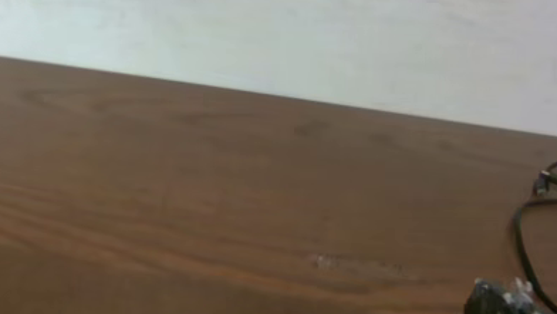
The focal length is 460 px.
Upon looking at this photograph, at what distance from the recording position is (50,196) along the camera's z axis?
371mm

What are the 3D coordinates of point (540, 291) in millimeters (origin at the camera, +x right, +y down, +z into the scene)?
(192, 100, 362)

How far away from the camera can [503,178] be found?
0.51 m

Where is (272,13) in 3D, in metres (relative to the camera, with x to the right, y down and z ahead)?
(-0.010, -0.177, 0.575)

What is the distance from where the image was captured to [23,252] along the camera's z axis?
31.3 centimetres

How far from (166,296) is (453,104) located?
0.46 m

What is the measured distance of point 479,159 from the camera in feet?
1.76

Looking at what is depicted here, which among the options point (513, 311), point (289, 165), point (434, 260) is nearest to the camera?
point (513, 311)

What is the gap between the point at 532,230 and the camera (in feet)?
1.42

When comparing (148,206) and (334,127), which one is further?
(334,127)

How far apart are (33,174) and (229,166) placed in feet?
0.60

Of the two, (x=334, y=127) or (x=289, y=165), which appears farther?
(x=334, y=127)

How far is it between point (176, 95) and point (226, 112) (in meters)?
0.08

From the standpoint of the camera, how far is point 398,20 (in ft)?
1.88

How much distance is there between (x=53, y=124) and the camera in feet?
1.56

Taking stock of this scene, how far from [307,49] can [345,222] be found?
27.3 centimetres

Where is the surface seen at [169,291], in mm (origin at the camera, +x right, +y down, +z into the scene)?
(-74, 92, 305)

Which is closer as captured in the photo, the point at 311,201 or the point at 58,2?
the point at 311,201

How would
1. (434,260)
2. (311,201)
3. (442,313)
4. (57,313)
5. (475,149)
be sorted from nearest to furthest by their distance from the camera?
(57,313), (442,313), (434,260), (311,201), (475,149)

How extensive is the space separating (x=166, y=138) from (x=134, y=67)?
18.6 centimetres

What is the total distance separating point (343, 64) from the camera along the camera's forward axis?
60.2cm

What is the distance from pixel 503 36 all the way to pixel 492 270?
32.0 cm

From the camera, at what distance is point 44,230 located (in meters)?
0.34
